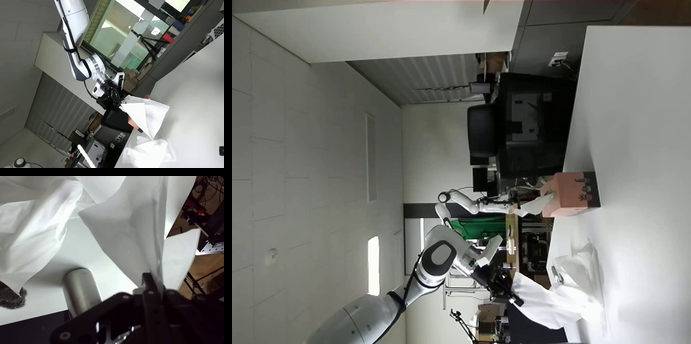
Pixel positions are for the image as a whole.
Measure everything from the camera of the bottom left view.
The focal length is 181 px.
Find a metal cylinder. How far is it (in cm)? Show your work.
Location: (80, 289)
Edges: (64, 296), (96, 285)
Span in the image = √((96 − 64)² + (296 − 285)²) = 34 px
Real span ≈ 8.7 cm
Distance = focal length × real span / span in the image = 181 × 8.7 / 34 = 46.3 cm
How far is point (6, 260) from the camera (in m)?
0.282
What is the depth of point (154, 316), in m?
0.095
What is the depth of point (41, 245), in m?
0.330
